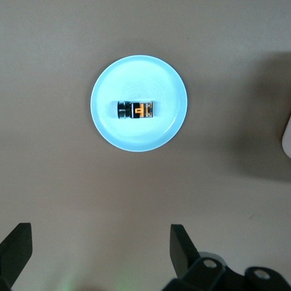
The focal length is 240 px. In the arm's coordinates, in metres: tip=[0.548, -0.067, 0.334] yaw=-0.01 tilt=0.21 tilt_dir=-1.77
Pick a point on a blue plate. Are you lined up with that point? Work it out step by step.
Blue plate: at (109, 123)
Where the gripper would land: (117, 130)
Offset right in the image ≈ -0.016 m
Offset up in the image ≈ 0.014 m
Image right, in the arm's axes = (cos(yaw), sin(yaw)) = (cos(-0.01), sin(-0.01)) = (1.000, -0.010)
Image up, in the arm's axes = (-sin(yaw), cos(yaw)) = (0.010, 1.000)
Move = offset right × image right + offset up × image up = -0.016 × (1.000, -0.010) + 0.014 × (0.010, 1.000) = (-0.016, 0.014) m
Goal = tip + move = (0.548, -0.067) + (-0.016, 0.014) = (0.532, -0.053) m
Distance to move = √((-0.016)² + 0.014²) = 0.021 m
Lined up (within 0.02 m)? 0.021 ≥ 0.02, so no
